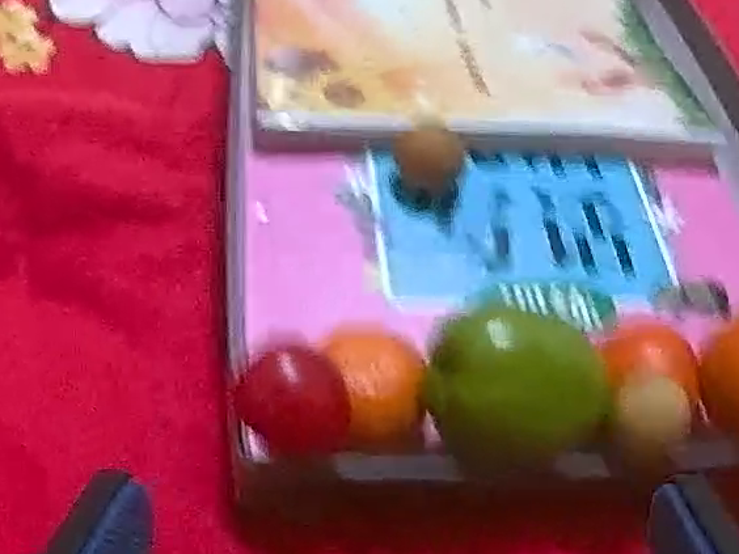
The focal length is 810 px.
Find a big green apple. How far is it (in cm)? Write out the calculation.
Position in the image: (516, 389)
Edges: (433, 417), (594, 348)
Apparent size = √((594 − 433)² + (417 − 348)²) = 175 px
Real size ≈ 4.5 cm
Depth = focal length × real size ÷ apparent size = 810 × 4.5 ÷ 175 = 20.8 cm
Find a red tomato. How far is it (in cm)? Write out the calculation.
Position in the image: (292, 397)
Edges: (271, 350), (310, 456)
Apparent size = √((310 − 271)² + (456 − 350)²) = 113 px
Real size ≈ 2.7 cm
Depth = focal length × real size ÷ apparent size = 810 × 2.7 ÷ 113 = 19.4 cm
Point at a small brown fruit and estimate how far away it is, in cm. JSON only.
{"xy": [427, 152], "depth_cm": 28.7}
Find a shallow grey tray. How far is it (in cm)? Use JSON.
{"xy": [236, 212], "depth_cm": 25.9}
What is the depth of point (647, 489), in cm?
23.8
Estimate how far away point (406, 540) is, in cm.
22.1
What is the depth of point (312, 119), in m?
0.30
